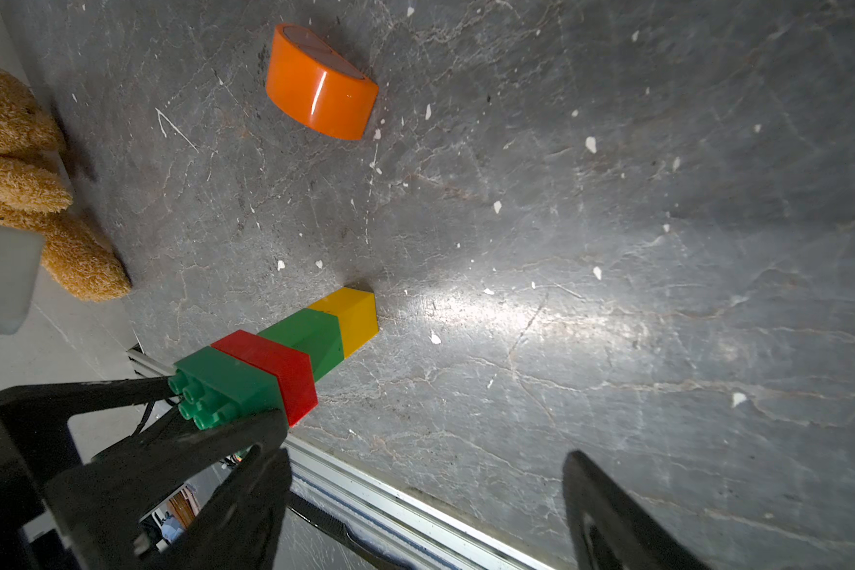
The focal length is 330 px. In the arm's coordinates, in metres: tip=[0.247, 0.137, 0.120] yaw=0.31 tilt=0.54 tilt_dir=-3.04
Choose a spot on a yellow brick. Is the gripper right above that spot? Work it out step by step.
Yellow brick: at (351, 305)
Going straight down, the gripper lands at: (532, 310)
Error right in the image ≈ -0.119 m
Error up in the image ≈ -0.018 m
Image right, in the arm's axes = (cos(yaw), sin(yaw)) = (cos(0.31), sin(0.31)) = (0.952, 0.305)
Image up, in the arm's axes = (-sin(yaw), cos(yaw)) = (-0.305, 0.952)
Move = error right * image right + error up * image up = -0.119 * (0.952, 0.305) + (-0.018) * (-0.305, 0.952) = (-0.108, -0.053) m
New position = tip + move = (0.247, 0.137) + (-0.108, -0.053) = (0.139, 0.084) m
Distance to move = sqrt((-0.108)^2 + (-0.053)^2) = 0.120 m
Lined up (within 0.02 m)? 0.120 >= 0.02, so no
